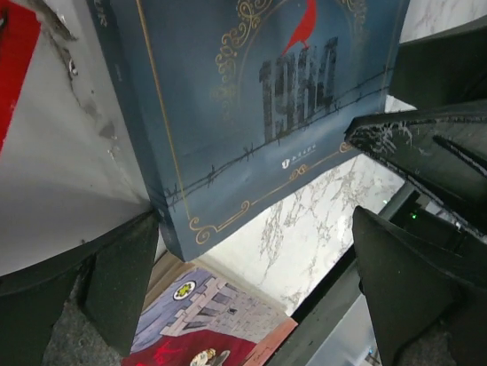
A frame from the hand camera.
finger-to-dark blue book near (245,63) gap (mm) = 62
the red cover near (2,27) left or right of hand = left
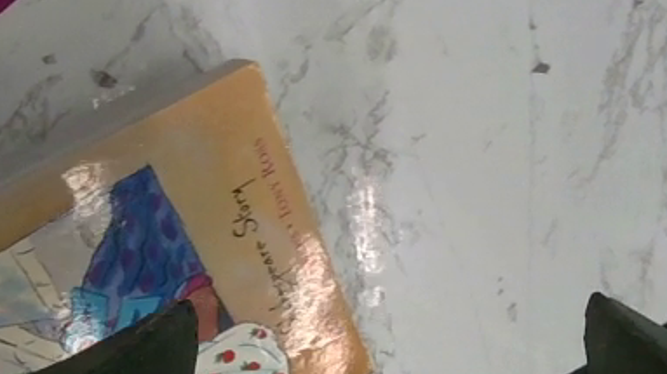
finger-to-book near (180,207) gap (mm) = 73
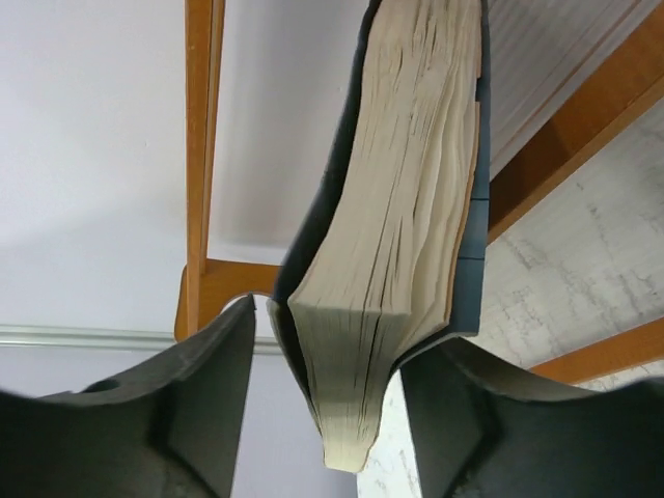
finger-to-book near (367,287) gap (mm) = 61
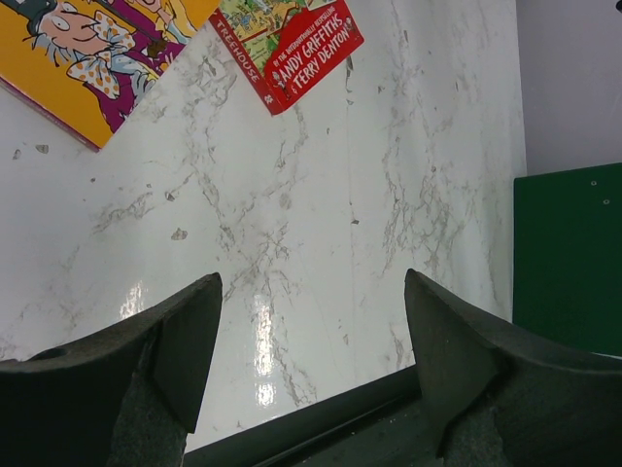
finger-to-book near (286,44) gap (mm) = 223
